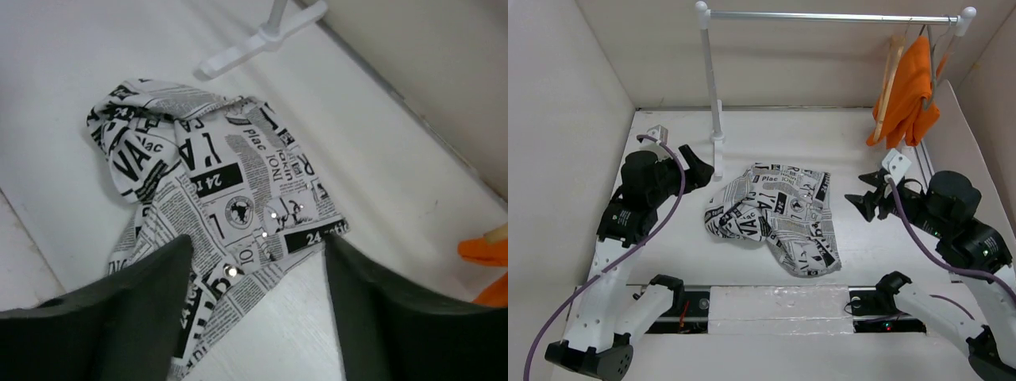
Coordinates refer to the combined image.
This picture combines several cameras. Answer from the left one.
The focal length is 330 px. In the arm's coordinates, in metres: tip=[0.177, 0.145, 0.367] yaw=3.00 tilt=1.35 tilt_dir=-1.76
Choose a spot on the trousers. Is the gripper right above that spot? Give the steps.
Trousers: pixel (210, 186)
Going straight down, the gripper lands at: (214, 325)
Offset right in the image ≈ -0.021 m
Offset up in the image ≈ 0.181 m
Image right, in the arm's axes = (cos(yaw), sin(yaw)) = (cos(3.00), sin(3.00)) = (-0.990, 0.141)
Image up, in the arm's axes = (-sin(yaw), cos(yaw)) = (-0.141, -0.990)
Move = offset right × image right + offset up × image up = -0.021 × (-0.990, 0.141) + 0.181 × (-0.141, -0.990) = (-0.005, -0.182) m
New position = tip + move = (0.177, 0.145) + (-0.005, -0.182) = (0.172, -0.037) m
Distance to move = √((-0.005)² + (-0.182)²) = 0.182 m
Lined up (within 0.02 m)? 0.182 ≥ 0.02, so no
